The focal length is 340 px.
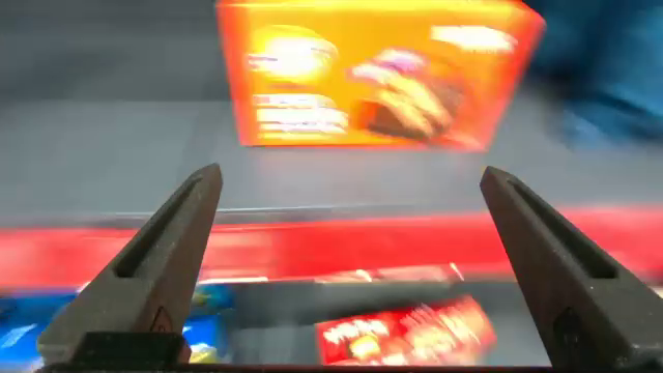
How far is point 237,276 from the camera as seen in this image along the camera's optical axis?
0.229 m

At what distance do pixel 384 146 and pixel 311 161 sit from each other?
0.062m

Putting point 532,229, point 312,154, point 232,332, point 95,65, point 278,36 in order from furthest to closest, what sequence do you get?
1. point 232,332
2. point 95,65
3. point 312,154
4. point 278,36
5. point 532,229

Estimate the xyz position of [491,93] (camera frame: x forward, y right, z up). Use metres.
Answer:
(0.245, 0.118, 0.067)

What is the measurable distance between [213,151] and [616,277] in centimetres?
24.2

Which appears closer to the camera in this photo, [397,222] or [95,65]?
[397,222]

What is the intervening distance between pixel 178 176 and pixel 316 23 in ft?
0.455

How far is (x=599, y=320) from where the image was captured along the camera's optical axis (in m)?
0.067

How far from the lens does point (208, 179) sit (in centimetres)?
11.0

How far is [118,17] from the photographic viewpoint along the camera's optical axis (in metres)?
0.399

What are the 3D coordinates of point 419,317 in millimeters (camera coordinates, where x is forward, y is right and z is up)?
(492, 130, -192)

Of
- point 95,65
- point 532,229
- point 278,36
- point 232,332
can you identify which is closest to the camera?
point 532,229

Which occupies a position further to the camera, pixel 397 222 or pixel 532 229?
pixel 397 222

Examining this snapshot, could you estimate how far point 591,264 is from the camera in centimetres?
8.0

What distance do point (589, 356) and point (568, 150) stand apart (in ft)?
0.840

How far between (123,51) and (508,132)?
1.333ft

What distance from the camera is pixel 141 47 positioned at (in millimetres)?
382

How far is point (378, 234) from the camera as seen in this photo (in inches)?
8.78

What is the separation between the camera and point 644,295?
0.231 feet

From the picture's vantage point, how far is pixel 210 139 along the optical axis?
268 mm

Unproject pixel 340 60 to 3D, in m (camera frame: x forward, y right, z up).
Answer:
(0.223, 0.007, 0.083)

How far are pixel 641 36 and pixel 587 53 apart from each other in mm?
41

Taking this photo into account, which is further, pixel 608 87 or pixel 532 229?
pixel 608 87
